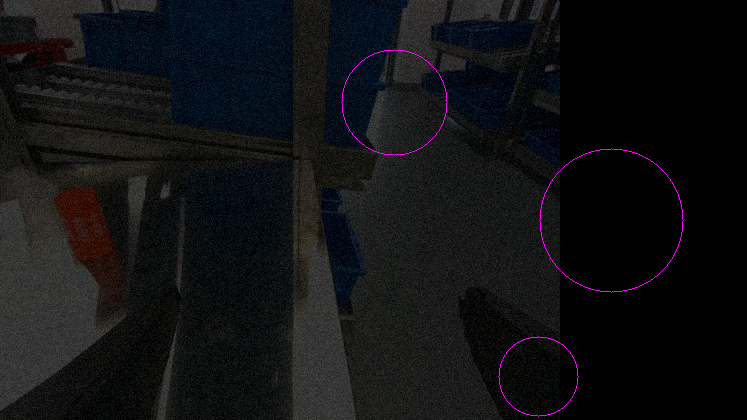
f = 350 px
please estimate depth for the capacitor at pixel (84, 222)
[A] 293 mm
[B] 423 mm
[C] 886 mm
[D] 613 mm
B
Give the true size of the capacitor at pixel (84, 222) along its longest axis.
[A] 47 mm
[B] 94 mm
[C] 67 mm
B
